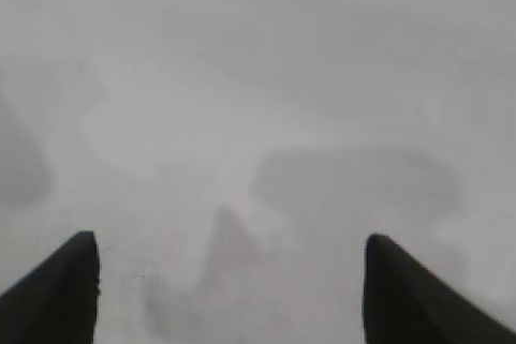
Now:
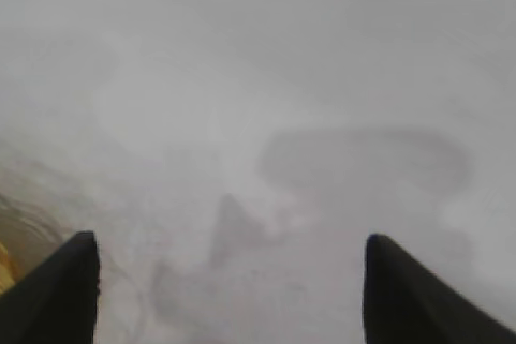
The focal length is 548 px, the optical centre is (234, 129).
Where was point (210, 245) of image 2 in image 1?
[203, 263]
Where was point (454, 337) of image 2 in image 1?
on the gripper
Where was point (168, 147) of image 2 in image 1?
[160, 164]
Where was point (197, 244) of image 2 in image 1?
[190, 262]
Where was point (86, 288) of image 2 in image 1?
on the gripper
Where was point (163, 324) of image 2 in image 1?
out of view
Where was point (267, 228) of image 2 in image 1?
[260, 245]
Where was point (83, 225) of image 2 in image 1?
hidden
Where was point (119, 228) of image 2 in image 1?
[111, 247]
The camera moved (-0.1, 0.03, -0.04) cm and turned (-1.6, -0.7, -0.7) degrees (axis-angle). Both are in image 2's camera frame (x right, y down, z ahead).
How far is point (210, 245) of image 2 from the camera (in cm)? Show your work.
In image 1: (203, 263)
Lens distortion: small
Corrected for the turn = (203, 263) rotated by (1.6, 0.7, 0.7) degrees = (208, 246)
Shift in x = 208 - 210 = -2 px, too small to triangulate
Depth by eye ≈ 23.8 cm
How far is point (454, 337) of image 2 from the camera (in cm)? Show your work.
In image 1: it moves with the camera, so can't triangulate
Depth by eye ≈ 8.1 cm
